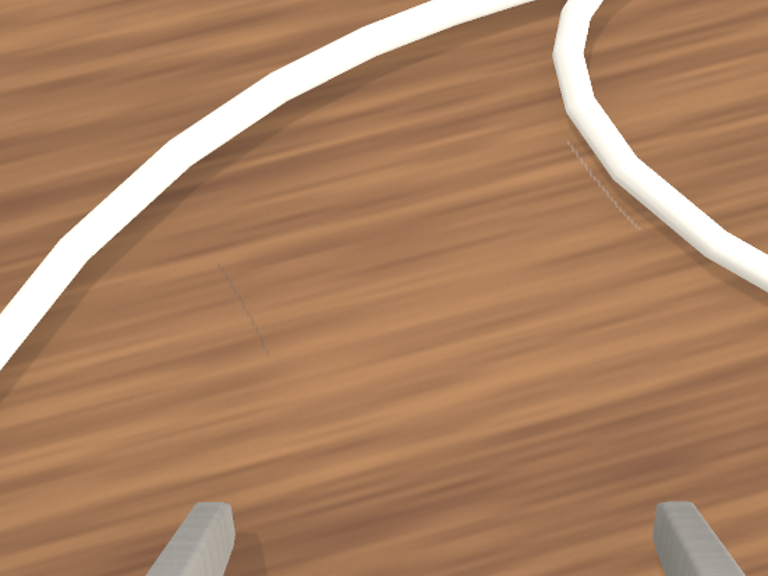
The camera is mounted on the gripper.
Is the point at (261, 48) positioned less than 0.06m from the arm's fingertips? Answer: no
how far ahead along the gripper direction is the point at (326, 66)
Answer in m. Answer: 0.050m
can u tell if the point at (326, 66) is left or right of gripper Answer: left
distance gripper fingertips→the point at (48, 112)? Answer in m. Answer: 0.125m
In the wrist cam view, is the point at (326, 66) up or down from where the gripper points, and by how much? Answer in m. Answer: 0.081m up
